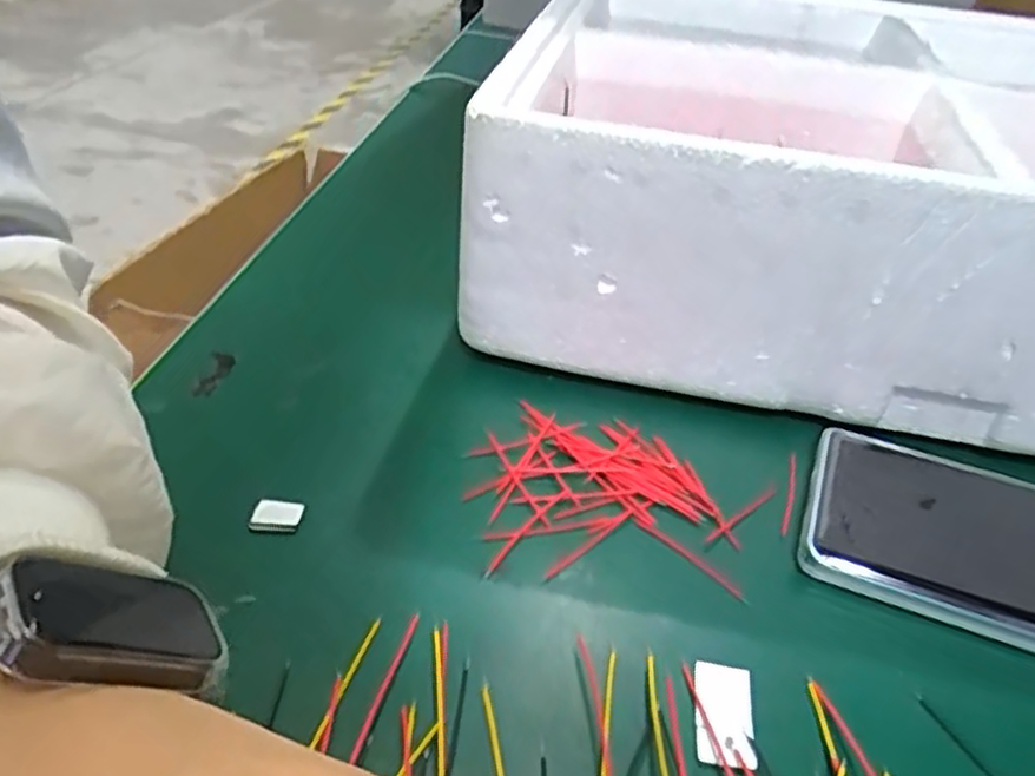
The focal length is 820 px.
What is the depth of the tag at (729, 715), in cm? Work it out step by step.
Endpoints: (728, 665), (732, 767)
Actual span ≈ 2.8 cm
Apparent span = √((732 - 728)² + (767 - 665)²) = 102 px
Distance = focal length × actual span / apparent span = 820 × 2.8 / 102 = 22.5 cm
